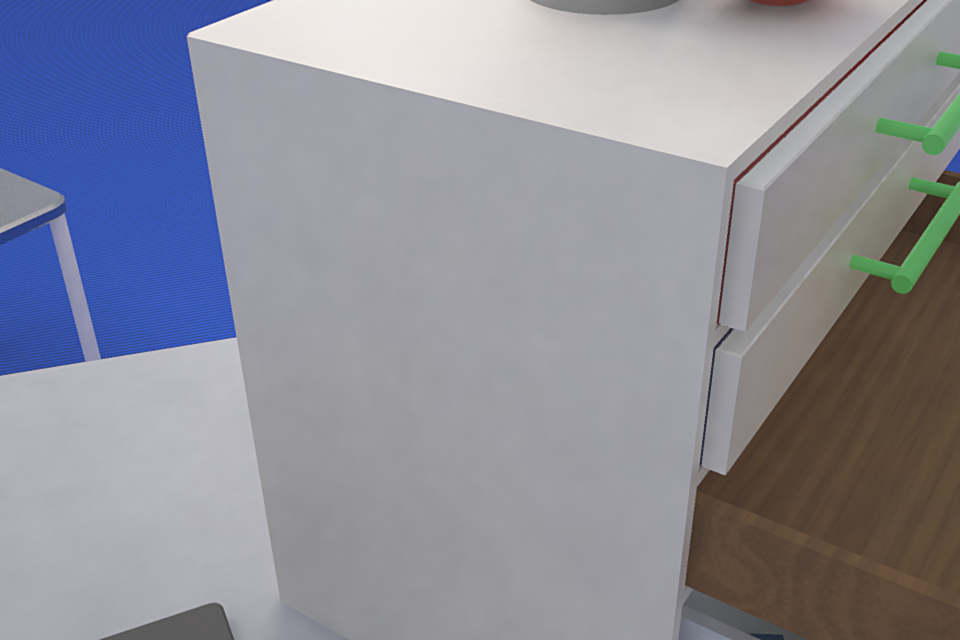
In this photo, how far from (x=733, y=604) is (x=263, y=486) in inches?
12.64

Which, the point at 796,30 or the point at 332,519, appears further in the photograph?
the point at 332,519

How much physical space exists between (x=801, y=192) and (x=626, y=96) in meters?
0.087

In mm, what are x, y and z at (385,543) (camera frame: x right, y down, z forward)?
(-58, 137, 677)

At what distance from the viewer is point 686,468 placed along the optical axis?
0.508m

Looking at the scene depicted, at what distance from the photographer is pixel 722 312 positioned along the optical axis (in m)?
0.472

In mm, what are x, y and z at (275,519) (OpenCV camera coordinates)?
(-136, 133, 737)

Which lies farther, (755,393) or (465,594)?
(465,594)

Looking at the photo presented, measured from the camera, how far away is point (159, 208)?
288.7 centimetres

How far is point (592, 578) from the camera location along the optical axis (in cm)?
58.2

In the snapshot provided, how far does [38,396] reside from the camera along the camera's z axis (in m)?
0.995

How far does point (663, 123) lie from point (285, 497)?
0.382m

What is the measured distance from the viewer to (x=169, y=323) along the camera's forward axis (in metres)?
2.428

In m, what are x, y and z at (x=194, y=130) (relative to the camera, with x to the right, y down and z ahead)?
(-0.854, -0.567, 3.308)

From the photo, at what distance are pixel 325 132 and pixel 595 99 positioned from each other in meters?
0.137

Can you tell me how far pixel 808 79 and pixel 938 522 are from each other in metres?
0.260

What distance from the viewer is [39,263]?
2.657 meters

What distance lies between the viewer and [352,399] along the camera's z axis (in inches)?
24.67

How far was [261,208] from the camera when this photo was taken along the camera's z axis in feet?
1.943

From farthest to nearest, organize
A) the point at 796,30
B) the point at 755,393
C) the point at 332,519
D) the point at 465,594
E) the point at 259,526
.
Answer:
the point at 259,526
the point at 332,519
the point at 465,594
the point at 796,30
the point at 755,393

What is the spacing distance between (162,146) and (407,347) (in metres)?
2.829

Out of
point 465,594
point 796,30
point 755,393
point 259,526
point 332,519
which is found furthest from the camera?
point 259,526
